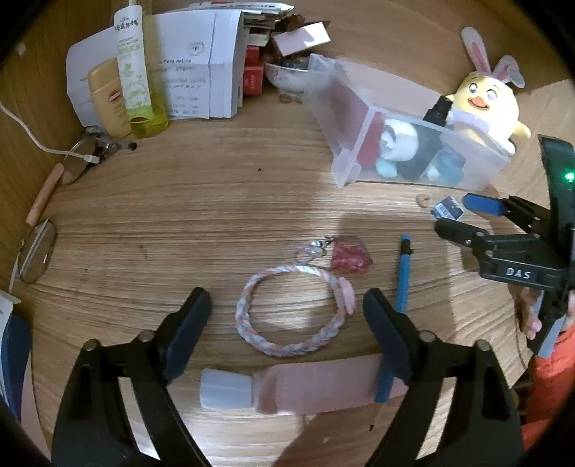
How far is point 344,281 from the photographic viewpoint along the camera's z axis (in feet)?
0.421

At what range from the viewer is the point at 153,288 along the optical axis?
0.384 feet

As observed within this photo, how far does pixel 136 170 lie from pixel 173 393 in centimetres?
18.9

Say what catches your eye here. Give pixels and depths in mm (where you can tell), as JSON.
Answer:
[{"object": "wooden desk", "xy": [201, 201], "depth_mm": 159}, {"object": "blue pen", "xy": [403, 277], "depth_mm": 131}, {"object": "braided pink-and-white cord bracelet", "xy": [288, 309]}]

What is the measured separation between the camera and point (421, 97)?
254mm

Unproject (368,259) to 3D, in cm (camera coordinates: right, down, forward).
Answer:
(5.8, 1.9, 14.8)

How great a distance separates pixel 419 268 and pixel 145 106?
30.4cm

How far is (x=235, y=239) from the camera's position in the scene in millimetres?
145

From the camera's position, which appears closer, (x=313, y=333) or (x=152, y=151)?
(x=313, y=333)

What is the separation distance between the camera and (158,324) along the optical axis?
0.106m

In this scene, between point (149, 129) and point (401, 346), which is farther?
point (149, 129)

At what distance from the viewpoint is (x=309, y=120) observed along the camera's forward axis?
0.808 ft

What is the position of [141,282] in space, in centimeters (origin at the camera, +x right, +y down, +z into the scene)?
(-9.4, 3.3, 11.8)

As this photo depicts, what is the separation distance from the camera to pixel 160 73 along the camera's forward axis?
165 mm

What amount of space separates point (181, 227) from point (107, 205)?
0.084 metres

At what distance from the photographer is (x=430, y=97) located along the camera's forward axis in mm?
251

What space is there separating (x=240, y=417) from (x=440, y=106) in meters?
0.273

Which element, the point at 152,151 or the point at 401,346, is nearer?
the point at 401,346
